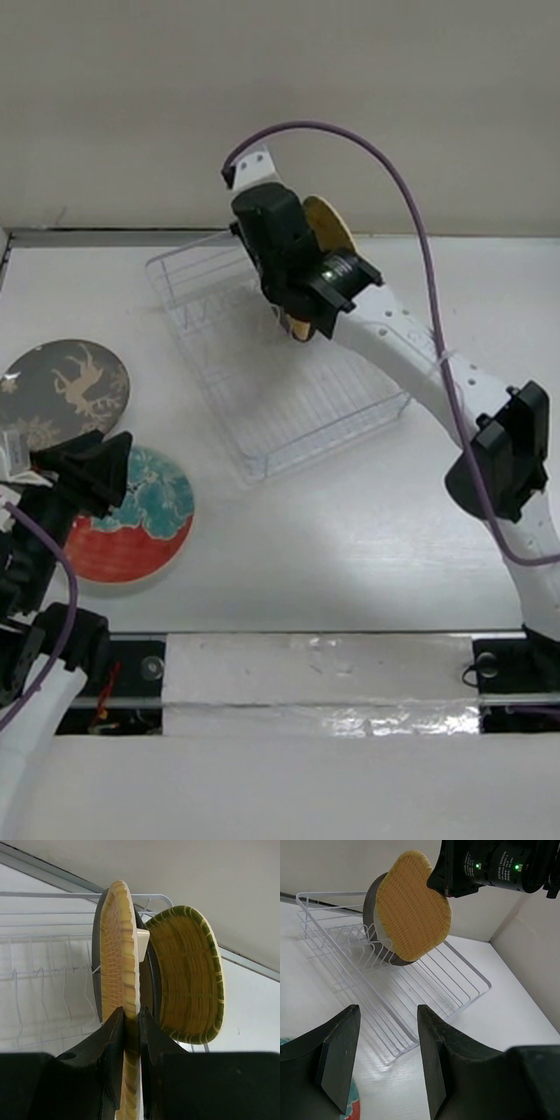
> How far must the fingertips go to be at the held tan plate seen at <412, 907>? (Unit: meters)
0.380
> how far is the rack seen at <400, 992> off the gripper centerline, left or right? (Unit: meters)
right 0.018
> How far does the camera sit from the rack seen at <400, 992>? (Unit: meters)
0.582
